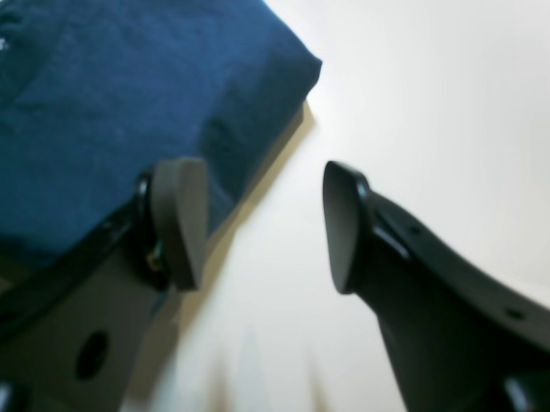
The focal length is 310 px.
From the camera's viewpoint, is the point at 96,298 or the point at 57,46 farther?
the point at 57,46

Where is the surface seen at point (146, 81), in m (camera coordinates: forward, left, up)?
(0.197, 0.082, 0.080)

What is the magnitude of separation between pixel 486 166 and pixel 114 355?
0.839 ft

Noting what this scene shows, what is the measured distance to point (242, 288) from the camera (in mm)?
195

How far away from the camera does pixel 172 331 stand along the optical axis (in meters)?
0.186

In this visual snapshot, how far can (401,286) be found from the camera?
0.238 feet

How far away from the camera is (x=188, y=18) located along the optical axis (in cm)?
21.2

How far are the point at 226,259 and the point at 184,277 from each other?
109 mm

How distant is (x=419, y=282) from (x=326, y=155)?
16.6 centimetres

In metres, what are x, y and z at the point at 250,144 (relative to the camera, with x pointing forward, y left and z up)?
(0.200, 0.016, 0.039)

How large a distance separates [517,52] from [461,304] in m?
0.298

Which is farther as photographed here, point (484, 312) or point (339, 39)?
point (339, 39)

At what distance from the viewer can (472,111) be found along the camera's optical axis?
9.53 inches

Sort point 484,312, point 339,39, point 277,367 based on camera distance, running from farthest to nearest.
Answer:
point 339,39 → point 277,367 → point 484,312

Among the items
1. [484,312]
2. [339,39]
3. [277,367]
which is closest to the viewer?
[484,312]

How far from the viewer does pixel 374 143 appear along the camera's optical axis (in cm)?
22.9

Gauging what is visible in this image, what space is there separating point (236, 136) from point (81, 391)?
0.159 meters

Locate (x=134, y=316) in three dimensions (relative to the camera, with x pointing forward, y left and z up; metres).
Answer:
(0.081, 0.037, -0.029)

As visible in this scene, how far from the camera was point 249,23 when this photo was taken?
0.696ft

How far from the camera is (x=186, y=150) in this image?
0.187 m

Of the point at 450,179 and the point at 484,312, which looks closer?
the point at 484,312

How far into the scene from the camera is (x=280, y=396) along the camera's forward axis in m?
0.181

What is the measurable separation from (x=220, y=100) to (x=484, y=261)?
20.1 centimetres
